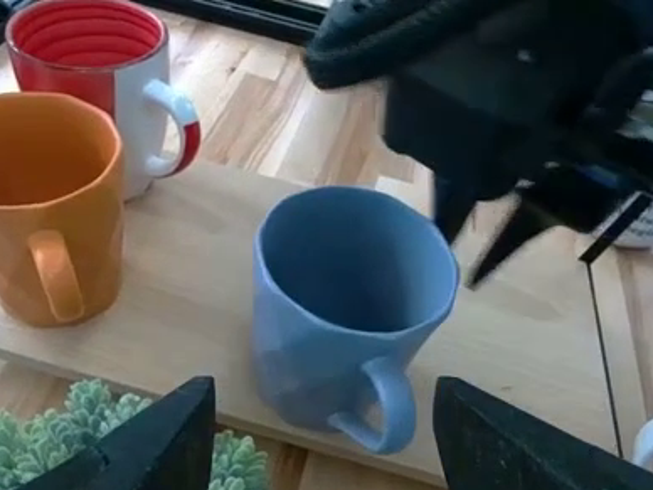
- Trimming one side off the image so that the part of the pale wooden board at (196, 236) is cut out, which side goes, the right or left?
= left
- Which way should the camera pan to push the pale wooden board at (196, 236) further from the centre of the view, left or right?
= right
